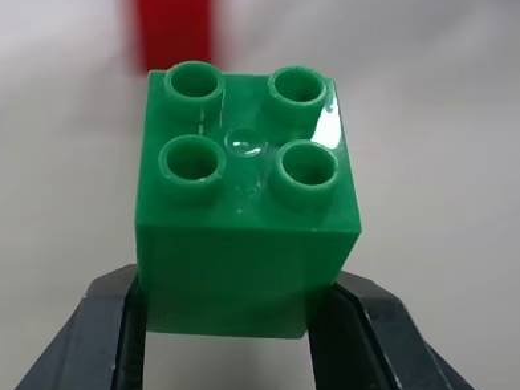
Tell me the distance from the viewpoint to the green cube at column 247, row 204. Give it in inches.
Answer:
About 3.1 inches
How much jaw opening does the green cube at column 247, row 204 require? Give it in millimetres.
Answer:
About 33 millimetres
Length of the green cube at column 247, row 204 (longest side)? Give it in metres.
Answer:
About 0.047 metres
